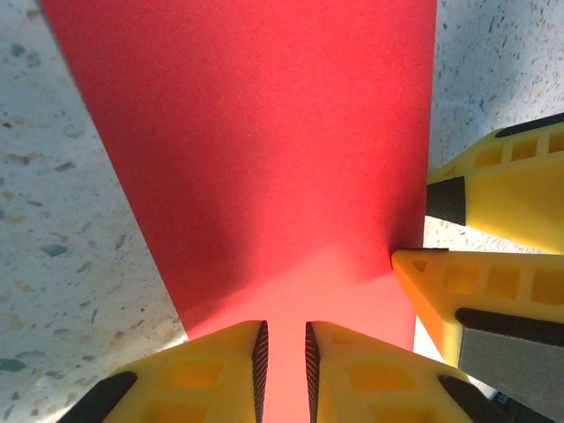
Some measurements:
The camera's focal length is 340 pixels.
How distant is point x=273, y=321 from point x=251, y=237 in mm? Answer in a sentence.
As the crow flies, point x=251, y=237 to point x=273, y=321 is 34 millimetres.
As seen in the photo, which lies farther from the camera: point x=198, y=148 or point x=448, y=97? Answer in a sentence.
Comparing point x=448, y=97 and point x=198, y=148, the more distant object is point x=448, y=97.
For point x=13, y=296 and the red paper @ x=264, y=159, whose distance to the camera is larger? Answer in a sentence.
In terms of distance to the camera, between point x=13, y=296 and the red paper @ x=264, y=159 the larger belongs to the red paper @ x=264, y=159.
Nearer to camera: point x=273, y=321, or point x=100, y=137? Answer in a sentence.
Between point x=273, y=321 and point x=100, y=137, the lens is nearest to point x=100, y=137.
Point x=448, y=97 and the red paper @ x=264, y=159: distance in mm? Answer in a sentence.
The straight-line distance between point x=448, y=97 and the red paper @ x=264, y=159 is 93 millimetres.
